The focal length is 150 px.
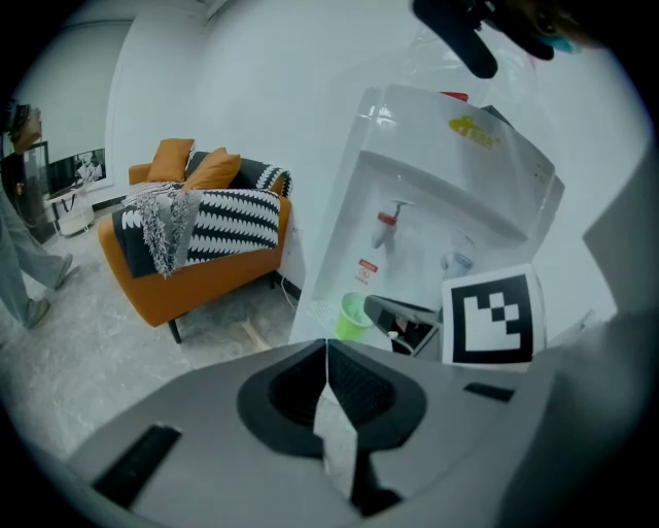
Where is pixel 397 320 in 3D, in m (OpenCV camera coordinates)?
(0.069, 0.056, 0.146)

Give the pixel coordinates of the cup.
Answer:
[353,315]

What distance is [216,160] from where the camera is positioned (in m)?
0.456

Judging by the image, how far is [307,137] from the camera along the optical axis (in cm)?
52.7

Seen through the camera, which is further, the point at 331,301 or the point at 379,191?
the point at 331,301

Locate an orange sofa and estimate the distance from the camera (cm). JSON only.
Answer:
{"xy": [195, 273], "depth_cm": 39.1}

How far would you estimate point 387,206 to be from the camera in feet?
0.706

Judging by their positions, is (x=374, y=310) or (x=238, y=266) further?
(x=238, y=266)

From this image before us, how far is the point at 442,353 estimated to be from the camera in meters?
0.085

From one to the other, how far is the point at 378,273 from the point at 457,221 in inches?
5.81

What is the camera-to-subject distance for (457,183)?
0.446ft

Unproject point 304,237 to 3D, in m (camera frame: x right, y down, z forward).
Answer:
(-0.120, -0.126, 0.703)

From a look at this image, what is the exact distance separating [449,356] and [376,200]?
0.210 meters

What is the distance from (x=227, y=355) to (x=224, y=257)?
430 millimetres

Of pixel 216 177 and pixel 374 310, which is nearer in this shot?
pixel 374 310

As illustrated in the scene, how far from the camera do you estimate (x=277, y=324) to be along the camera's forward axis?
745mm

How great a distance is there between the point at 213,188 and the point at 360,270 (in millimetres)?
615

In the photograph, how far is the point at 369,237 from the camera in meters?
0.250

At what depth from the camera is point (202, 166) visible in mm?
484
